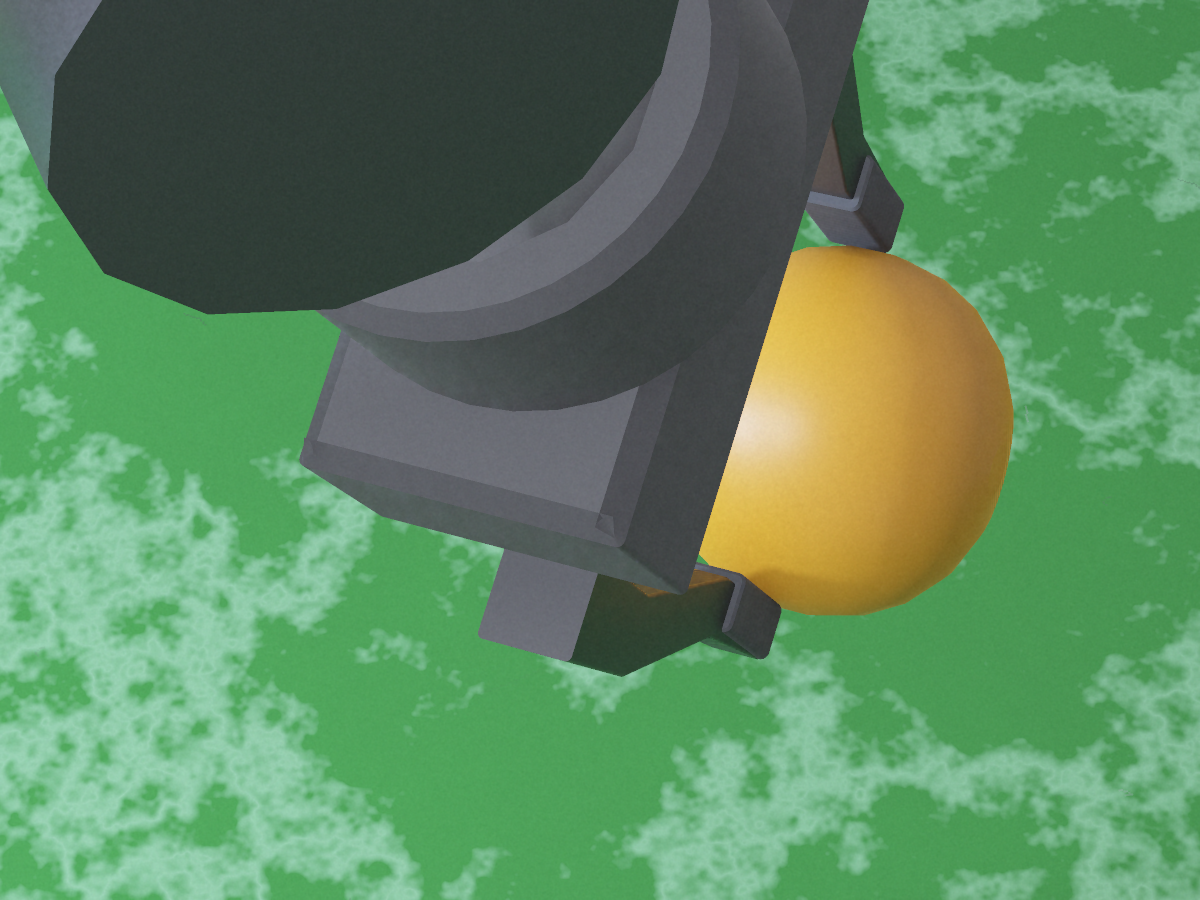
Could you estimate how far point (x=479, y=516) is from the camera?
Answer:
Approx. 0.482 meters
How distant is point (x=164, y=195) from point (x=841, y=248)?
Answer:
Approx. 0.262 meters
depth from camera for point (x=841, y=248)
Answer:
Approx. 0.608 meters
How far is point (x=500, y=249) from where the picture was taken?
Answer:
Approx. 0.437 meters
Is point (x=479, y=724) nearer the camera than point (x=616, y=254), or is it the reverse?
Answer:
Point (x=616, y=254)
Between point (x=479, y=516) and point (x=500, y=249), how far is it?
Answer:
Approx. 0.057 meters
